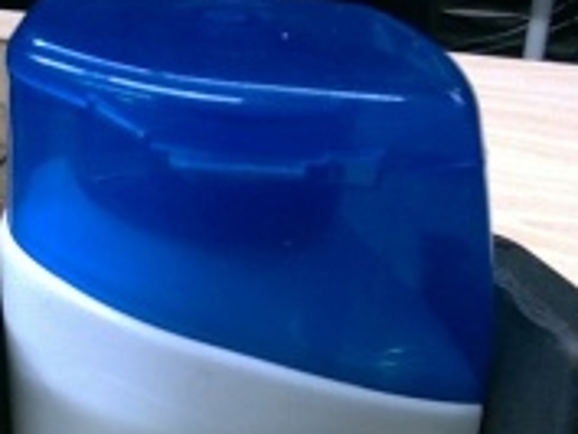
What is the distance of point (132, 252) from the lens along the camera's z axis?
64 millimetres

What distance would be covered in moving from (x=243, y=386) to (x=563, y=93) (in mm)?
432

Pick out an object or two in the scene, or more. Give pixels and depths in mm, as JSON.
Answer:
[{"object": "blue cap", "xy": [249, 171], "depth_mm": 62}]

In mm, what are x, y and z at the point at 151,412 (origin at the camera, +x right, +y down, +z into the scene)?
(-13, 19, 68)

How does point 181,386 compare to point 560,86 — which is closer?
point 181,386

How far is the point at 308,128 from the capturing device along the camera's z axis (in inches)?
2.47

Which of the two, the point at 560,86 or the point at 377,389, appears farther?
the point at 560,86

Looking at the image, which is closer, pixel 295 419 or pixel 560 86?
pixel 295 419

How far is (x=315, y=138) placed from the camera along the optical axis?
0.063m

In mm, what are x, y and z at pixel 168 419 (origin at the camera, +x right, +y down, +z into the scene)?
(-12, 20, 68)

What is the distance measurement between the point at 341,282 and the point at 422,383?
16 mm

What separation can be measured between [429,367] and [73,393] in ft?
0.119

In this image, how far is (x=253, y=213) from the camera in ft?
0.208

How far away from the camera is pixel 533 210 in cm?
36.9

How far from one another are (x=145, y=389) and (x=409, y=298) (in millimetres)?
27

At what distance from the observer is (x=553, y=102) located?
0.449 m

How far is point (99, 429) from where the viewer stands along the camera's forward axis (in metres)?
0.070

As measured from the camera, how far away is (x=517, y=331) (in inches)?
3.21
